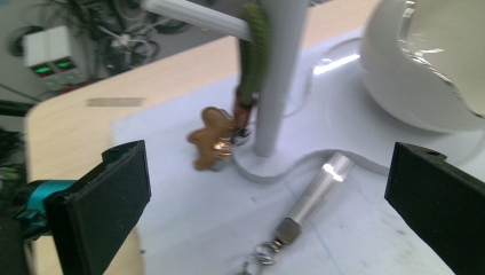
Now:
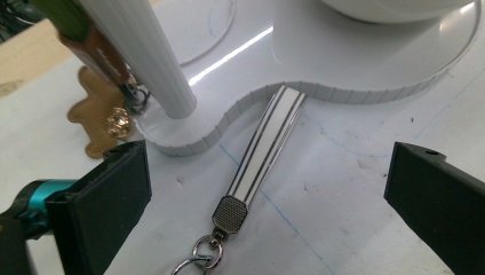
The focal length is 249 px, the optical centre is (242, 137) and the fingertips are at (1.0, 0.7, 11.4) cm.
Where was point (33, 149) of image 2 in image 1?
[154, 153]
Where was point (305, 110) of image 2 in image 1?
[350, 172]
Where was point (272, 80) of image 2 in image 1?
[331, 146]
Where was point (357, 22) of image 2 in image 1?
[393, 119]
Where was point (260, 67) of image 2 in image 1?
[322, 135]
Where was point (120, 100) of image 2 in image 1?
[227, 133]
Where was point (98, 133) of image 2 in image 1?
[206, 153]
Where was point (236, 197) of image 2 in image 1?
[293, 220]
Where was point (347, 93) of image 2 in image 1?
[382, 167]
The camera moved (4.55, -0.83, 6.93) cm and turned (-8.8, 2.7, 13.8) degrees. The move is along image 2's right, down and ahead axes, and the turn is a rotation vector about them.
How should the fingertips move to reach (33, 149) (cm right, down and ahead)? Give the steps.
Same point in image 1: (154, 153)
Lens distortion: small
Corrected for the turn = (154, 153) rotated by (8.8, -2.7, -13.8) degrees = (143, 137)
Shift in x = 143 - 33 = 110 px
Pixels from centre = 143 - 242 = -99 px
Depth = (focal length · move right - pixels from centre · move ahead) / shift = (249 · 4.55 - (-99) · 6.93) / 110 = (1132.95 - (-686.07)) / 110 = 1819.02 / 110 = 16.5 cm
Right of the camera ≈ -14.0 cm
Down from the camera ≈ 0.8 cm
Offset = (right, down, depth) - fingertips = (-14.0, 0.8, 16.5) - (1.0, 0.7, 11.4) = (-15.0, 0.1, 5.1) cm
Is that point where the fingertips would close? no
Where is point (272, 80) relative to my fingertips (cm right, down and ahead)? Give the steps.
Same point in image 1: (331, 146)
Lens distortion: small
Corrected for the turn = (331, 146) rotated by (8.8, -2.7, -13.8) degrees = (314, 88)
Shift in x = 314 - 272 = 42 px
Pixels from centre = 314 - 242 = 72 px
Depth = (focal length · move right - pixels from centre · move ahead) / shift = (249 · 4.55 - 72 · 6.93) / 42 = (1132.95 - 498.96) / 42 = 633.99 / 42 = 15.1 cm
Right of the camera = (x - centre x) · depth / focal length = (272 - 242) · 15.1 / 249 = 1.8 cm
Down from the camera = (y - centre y) · depth / focal length = (80 - 137) · 15.1 / 249 = -3.5 cm
Offset = (right, down, depth) - fingertips = (1.8, -3.5, 15.1) - (1.0, 0.7, 11.4) = (0.8, -4.2, 3.7) cm
Is that point where the fingertips would close? no
